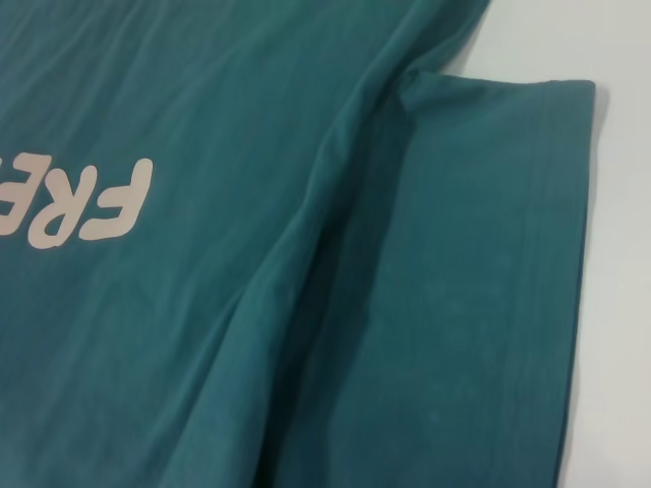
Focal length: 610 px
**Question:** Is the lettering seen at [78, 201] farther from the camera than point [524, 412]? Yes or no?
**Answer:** Yes

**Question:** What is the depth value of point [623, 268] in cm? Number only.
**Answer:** 21.6

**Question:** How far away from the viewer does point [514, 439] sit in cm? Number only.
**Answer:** 20.0

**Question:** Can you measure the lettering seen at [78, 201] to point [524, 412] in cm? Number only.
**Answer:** 24.7

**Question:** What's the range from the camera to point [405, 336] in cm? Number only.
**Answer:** 22.9

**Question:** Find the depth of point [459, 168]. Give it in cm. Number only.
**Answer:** 25.8

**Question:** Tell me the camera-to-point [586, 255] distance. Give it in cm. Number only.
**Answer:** 22.3

